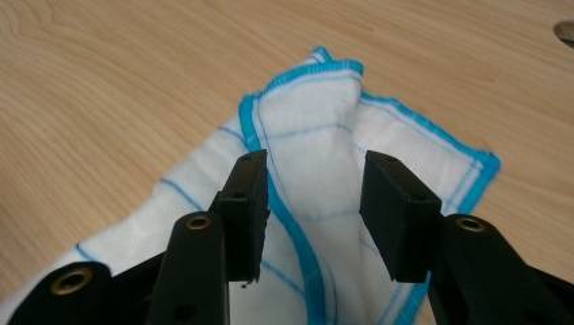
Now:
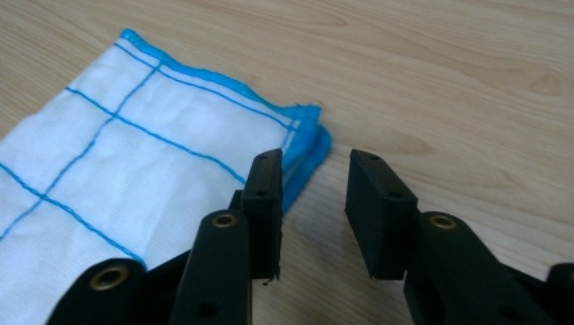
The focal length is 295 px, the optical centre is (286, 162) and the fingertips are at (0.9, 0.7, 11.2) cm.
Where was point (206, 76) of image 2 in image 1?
[392, 102]
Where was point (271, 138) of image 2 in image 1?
[452, 168]
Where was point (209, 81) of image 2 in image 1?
[393, 107]
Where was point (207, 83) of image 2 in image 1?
[393, 108]
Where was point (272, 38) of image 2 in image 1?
[432, 80]
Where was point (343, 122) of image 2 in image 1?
[504, 159]
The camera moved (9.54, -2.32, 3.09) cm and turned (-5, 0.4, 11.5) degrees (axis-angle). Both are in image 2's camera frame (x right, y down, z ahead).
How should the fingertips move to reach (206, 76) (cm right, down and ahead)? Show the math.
Match in image 1: (392, 102)
Lens distortion: small
Corrected for the turn = (392, 102) rotated by (5, -0.4, -11.5) degrees = (375, 55)
Disparity in x = 375 − 206 = 169 px
Pixels from centre = 375 − 286 = 89 px
Depth = (focal length × move right − pixels from centre × move ahead) / disparity = (295 × 9.54 − 89 × 3.09) / 169 = (2814.3 − 275.01) / 169 = 2539.29 / 169 = 15.0 cm
Right of the camera = (x − centre x) × depth / focal length = (206 − 286) × 15.0 / 295 = -4.1 cm
Down from the camera = (y − centre y) × depth / focal length = (76 − 162) × 15.0 / 295 = -4.4 cm
Offset = (right, down, depth) − fingertips = (-4.1, -4.4, 15.0) − (0.9, 0.7, 11.2) = (-5.0, -5.1, 3.8) cm
Would the fingertips close on that exact spot? no
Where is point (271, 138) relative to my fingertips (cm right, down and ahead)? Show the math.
Match in image 1: (452, 168)
Lens distortion: small
Corrected for the turn = (452, 168) rotated by (5, -0.4, -11.5) degrees = (446, 109)
Disparity in x = 446 − 271 = 175 px
Pixels from centre = 446 − 286 = 160 px
Depth = (focal length × move right − pixels from centre × move ahead) / disparity = (295 × 9.54 − 160 × 3.09) / 175 = (2814.3 − 494.4) / 175 = 2319.9 / 175 = 13.3 cm
Right of the camera = (x − centre x) × depth / focal length = (271 − 286) × 13.3 / 295 = -0.7 cm
Down from the camera = (y − centre y) × depth / focal length = (138 − 162) × 13.3 / 295 = -1.1 cm
Offset = (right, down, depth) − fingertips = (-0.7, -1.1, 13.3) − (0.9, 0.7, 11.2) = (-1.6, -1.8, 2.1) cm
Would the fingertips close on that exact spot? no
